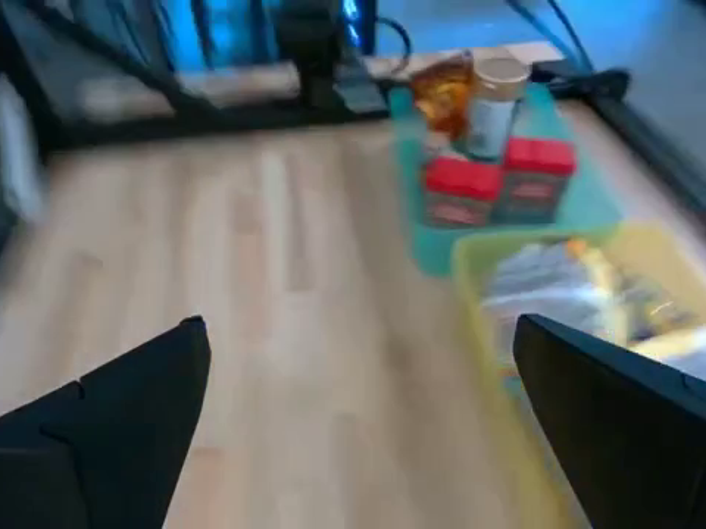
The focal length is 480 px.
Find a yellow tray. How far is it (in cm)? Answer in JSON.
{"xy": [637, 247], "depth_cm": 41.2}
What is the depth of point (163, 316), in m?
0.444
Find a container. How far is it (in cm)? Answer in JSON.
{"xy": [461, 182], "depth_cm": 42.8}
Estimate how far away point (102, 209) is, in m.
0.550
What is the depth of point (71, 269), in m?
0.489
